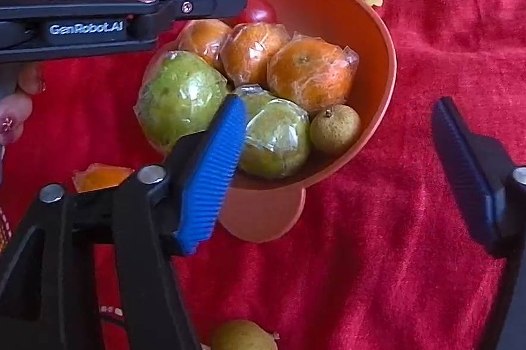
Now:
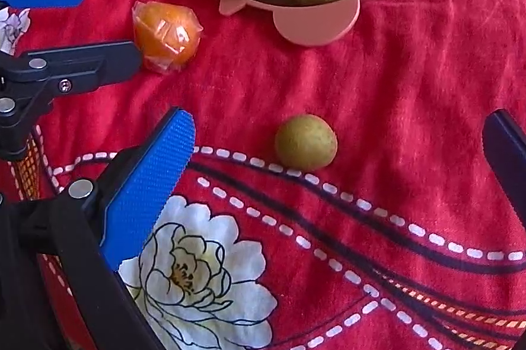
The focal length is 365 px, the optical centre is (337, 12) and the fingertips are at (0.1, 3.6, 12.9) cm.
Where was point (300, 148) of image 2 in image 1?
out of view
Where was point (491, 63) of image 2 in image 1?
[463, 279]
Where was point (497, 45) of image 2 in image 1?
[474, 257]
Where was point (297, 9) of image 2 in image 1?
[237, 191]
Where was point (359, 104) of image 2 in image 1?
[303, 309]
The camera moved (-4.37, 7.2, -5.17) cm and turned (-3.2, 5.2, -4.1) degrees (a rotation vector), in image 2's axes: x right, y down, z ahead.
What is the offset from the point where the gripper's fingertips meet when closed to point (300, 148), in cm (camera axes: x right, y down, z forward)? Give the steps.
In image 1: out of view, so can't triangulate
Depth ≈ 14.5 cm
Right of the camera ≈ -1.6 cm
Down from the camera ≈ 5.7 cm
From the fingertips = (right, down, depth) − fingertips = (-1.6, 5.7, 14.5) − (0.1, 3.6, 12.9) = (-1.7, 2.1, 1.6) cm
Between the fingers? no
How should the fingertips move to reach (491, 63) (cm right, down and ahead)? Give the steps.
In image 1: (463, 279)
Lens distortion: too large to triangulate
Depth ≈ 16.4 cm
Right of the camera ≈ 7.4 cm
Down from the camera ≈ 2.5 cm
From the fingertips = (right, down, depth) − fingertips = (7.4, 2.5, 16.4) − (0.1, 3.6, 12.9) = (7.3, -1.1, 3.5) cm
Between the fingers? no
